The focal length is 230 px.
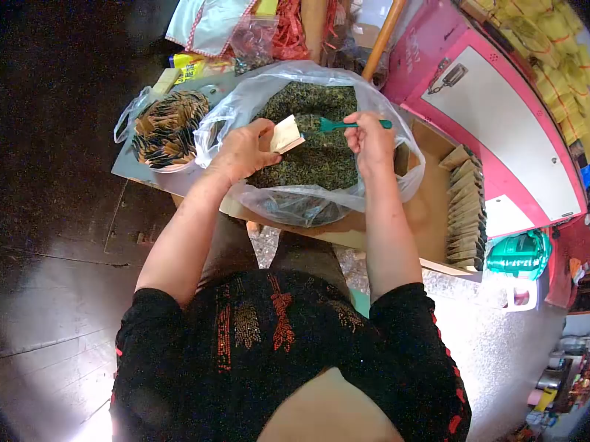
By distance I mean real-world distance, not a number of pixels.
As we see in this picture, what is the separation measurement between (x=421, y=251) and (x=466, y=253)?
16.5cm

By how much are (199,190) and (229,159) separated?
59 mm

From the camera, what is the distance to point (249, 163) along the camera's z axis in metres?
0.309

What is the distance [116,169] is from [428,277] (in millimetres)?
1441

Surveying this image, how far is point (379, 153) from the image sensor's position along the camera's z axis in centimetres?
29.2

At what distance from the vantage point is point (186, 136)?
12.93 inches

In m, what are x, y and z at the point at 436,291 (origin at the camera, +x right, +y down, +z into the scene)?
(0.822, 0.413, 1.089)

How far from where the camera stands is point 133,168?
1.336 ft

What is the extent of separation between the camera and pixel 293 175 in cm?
37.5

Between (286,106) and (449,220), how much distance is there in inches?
20.06

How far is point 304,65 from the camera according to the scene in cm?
36.1

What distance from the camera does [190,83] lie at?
18.29 inches

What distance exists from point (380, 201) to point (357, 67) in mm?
711

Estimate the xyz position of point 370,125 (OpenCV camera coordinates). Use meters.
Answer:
(0.107, -0.134, 0.286)

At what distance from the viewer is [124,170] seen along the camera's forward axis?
0.404 m

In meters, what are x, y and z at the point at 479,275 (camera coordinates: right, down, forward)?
(0.551, 0.165, 0.494)

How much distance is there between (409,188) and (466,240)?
0.272 meters

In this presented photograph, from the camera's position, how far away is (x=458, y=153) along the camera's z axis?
478mm
